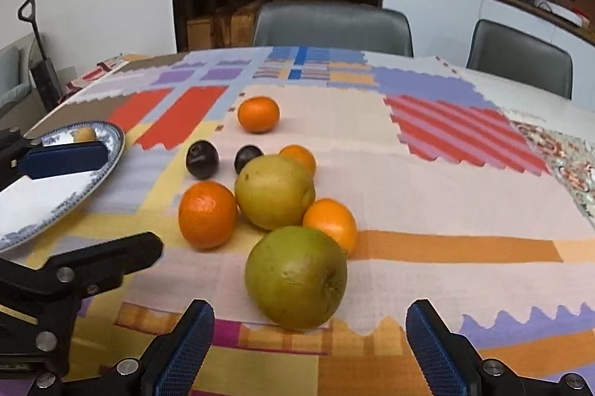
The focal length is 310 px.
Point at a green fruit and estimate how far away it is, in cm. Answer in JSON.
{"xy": [295, 274], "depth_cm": 12.7}
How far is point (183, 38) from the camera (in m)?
1.114
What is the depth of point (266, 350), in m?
0.143
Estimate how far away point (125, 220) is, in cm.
20.3
